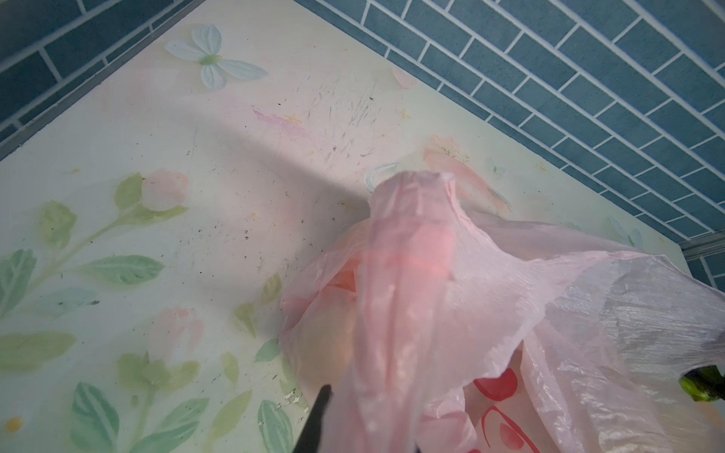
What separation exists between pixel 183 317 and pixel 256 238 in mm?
91

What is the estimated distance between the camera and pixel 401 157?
1.286 ft

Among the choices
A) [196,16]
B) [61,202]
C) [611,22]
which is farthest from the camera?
[611,22]

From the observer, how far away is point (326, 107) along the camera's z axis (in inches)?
14.85

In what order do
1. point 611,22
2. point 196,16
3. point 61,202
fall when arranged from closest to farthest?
point 61,202 → point 196,16 → point 611,22

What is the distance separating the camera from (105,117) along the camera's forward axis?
26.0 cm

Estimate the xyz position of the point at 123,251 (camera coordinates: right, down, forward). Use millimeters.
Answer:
(-200, 3, 221)

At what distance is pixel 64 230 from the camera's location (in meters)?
0.212

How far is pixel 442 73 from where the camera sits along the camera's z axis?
50.6 centimetres

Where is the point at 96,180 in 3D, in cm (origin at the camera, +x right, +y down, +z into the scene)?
(-23.8, -5.9, 23.5)

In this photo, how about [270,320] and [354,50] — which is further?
[354,50]

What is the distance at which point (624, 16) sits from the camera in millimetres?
388

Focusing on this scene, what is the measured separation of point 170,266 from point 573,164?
0.785 m

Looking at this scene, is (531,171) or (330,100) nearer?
(330,100)

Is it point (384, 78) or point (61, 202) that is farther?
point (384, 78)

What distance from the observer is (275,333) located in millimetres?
239

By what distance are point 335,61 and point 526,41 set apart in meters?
0.332

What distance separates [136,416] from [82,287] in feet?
0.344

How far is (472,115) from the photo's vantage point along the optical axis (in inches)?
20.31

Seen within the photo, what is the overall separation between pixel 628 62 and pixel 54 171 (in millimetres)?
789

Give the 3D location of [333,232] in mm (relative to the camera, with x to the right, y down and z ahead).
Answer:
(-23, -15, 301)

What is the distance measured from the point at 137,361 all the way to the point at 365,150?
332 mm

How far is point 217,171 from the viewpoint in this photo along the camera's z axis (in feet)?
0.915
